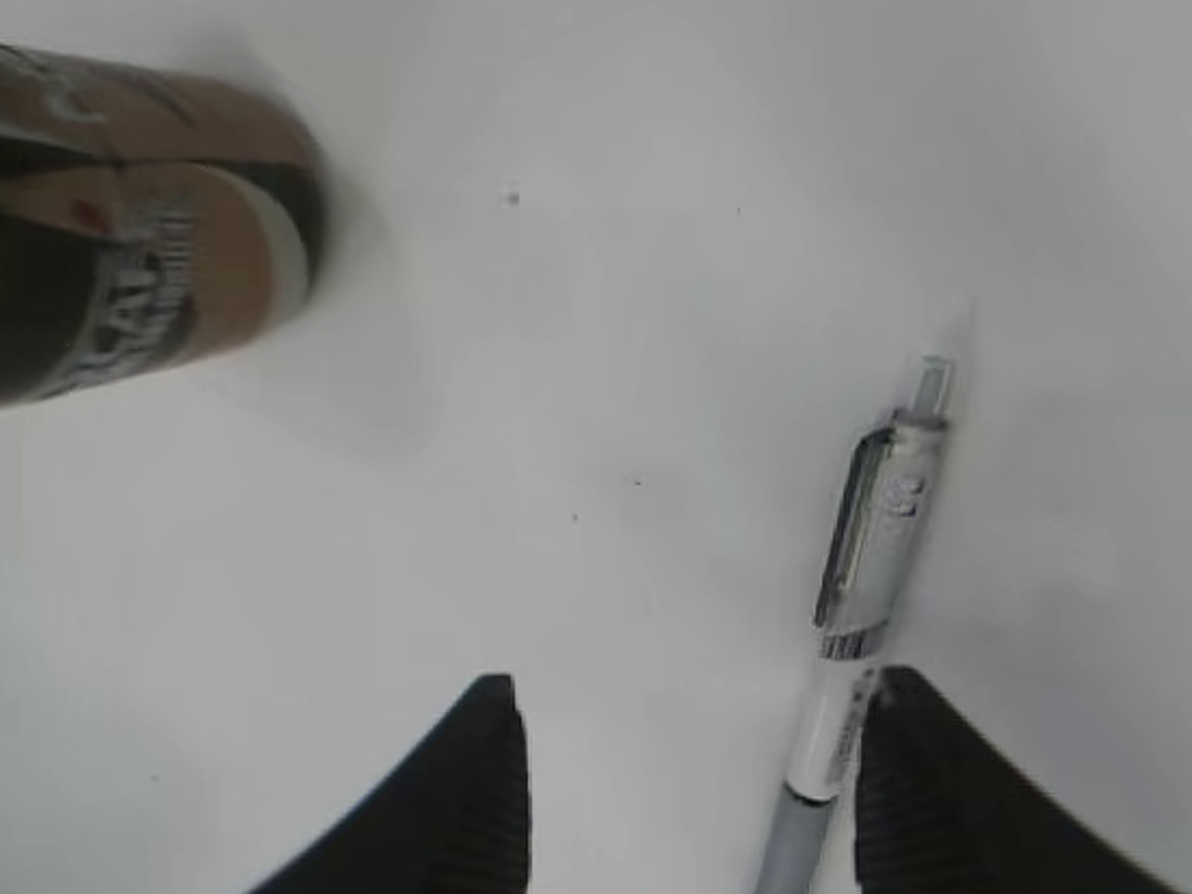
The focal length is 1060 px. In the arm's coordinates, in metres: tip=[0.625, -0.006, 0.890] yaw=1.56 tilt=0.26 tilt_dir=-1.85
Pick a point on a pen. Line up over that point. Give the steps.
Pen: at (892, 477)
Going straight down, the gripper lands at: (804, 434)
Offset right in the picture ~ 0.018 m
Offset up in the picture ~ -0.007 m
Picture right, in the arm's axes = (cos(yaw), sin(yaw)) = (cos(1.56), sin(1.56)) = (0.011, 1.000)
Picture up, in the arm's axes = (-sin(yaw), cos(yaw)) = (-1.000, 0.011)
Move = offset right * picture right + offset up * picture up = 0.018 * (0.011, 1.000) + (-0.007) * (-1.000, 0.011) = (0.007, 0.018) m
Goal = tip + move = (0.625, -0.006) + (0.007, 0.018) = (0.632, 0.012) m
Length of the move = sqrt(0.007**2 + 0.018**2) = 0.019 m
Lined up to begin with (within 0.02 m)? 0.019 < 0.02, so yes
